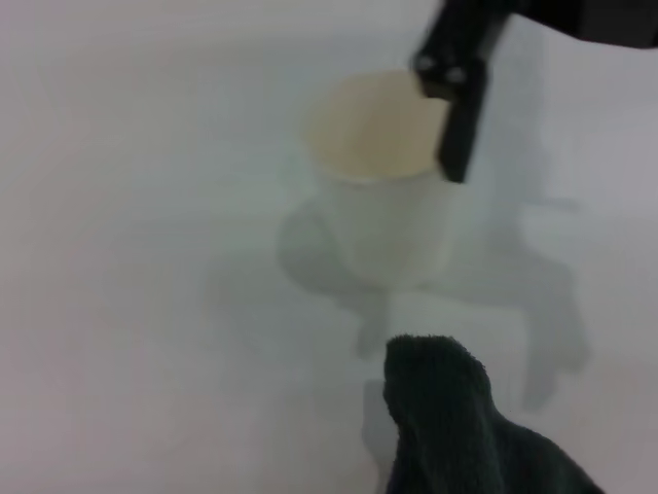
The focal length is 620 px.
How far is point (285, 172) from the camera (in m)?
0.35
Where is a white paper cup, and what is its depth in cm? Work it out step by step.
Pixel: (371, 134)
Endpoints: (367, 74), (406, 288)
Size in the image = sqrt((406 - 367)^2 + (288 - 74)^2) = 218 px
Physical size: about 9.9 cm
Depth = focal length * physical size / size in the image = 620 * 9.9 / 218 = 28.2 cm
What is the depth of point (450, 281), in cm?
29.3
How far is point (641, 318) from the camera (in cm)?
27.0
